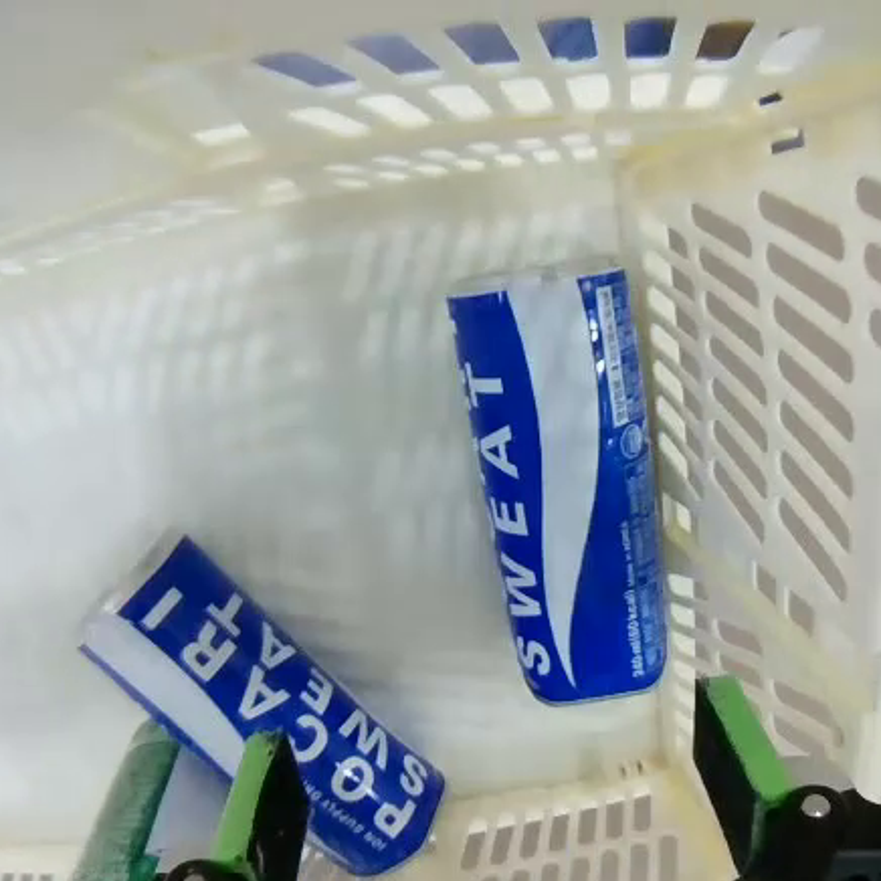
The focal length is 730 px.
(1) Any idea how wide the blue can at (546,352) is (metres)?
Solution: About 0.048 meters
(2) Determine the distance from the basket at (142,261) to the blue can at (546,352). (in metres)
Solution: About 0.133 meters
